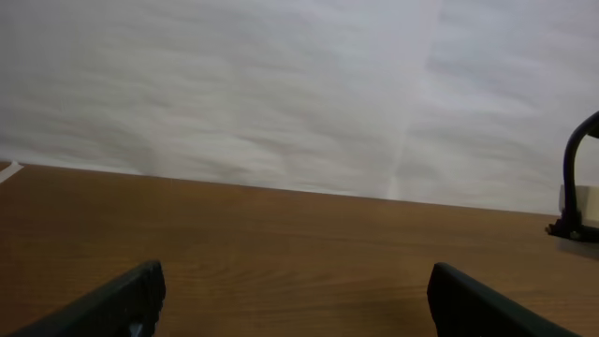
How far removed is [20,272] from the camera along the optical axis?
1.250ft

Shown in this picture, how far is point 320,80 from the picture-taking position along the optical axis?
0.587m

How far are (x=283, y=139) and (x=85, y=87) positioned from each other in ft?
1.289

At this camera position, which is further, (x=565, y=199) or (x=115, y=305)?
(x=565, y=199)

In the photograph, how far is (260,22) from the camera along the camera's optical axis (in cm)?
53.8

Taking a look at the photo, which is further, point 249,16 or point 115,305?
point 249,16

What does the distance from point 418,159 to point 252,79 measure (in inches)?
15.53

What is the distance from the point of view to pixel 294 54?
0.564 m

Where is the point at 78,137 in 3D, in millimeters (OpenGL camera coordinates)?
(-441, 66, -618)

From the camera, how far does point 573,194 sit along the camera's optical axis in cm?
23.0

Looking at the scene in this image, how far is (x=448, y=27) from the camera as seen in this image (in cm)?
55.3

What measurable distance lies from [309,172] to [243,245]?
0.247 meters

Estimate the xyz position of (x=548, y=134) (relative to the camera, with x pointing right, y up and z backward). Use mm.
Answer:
(554, 75, -650)

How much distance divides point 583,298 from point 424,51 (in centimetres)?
47.8

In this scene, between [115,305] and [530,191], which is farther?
[530,191]

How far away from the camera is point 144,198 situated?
0.574 meters

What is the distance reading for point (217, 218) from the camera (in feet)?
1.793

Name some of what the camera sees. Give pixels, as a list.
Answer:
- dark cable (570, 187)
